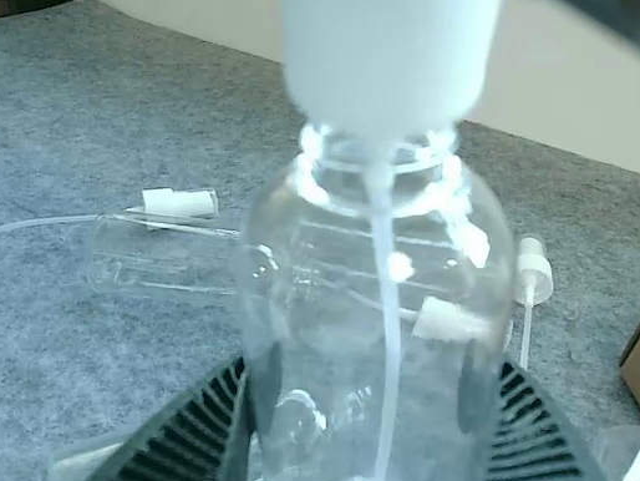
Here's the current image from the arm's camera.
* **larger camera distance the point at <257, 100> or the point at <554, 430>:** the point at <257, 100>
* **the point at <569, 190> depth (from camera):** 0.386 meters
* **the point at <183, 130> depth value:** 0.437 meters
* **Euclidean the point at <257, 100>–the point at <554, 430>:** 0.434 meters
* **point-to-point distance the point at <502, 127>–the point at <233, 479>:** 0.421 meters
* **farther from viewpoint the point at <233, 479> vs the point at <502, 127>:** the point at <502, 127>
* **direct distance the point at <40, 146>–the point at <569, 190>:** 0.374 meters
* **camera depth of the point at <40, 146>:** 0.408 meters
